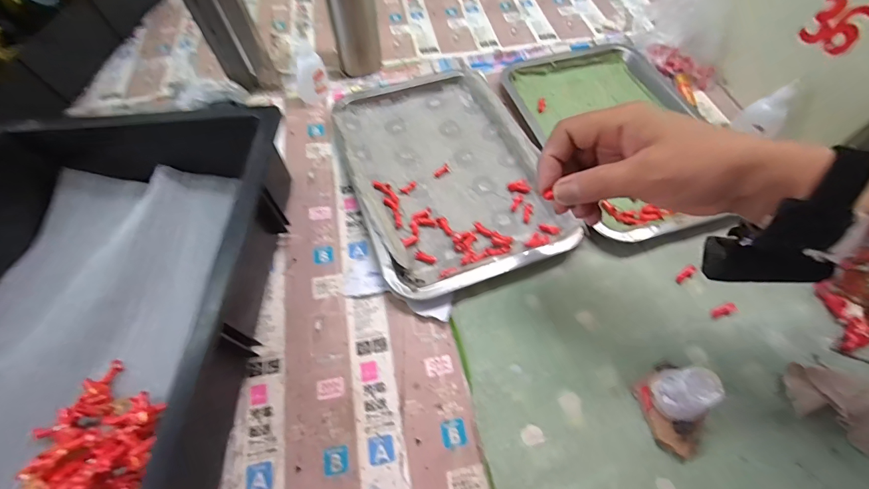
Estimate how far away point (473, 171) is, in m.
0.43
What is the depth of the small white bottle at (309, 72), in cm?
48.5
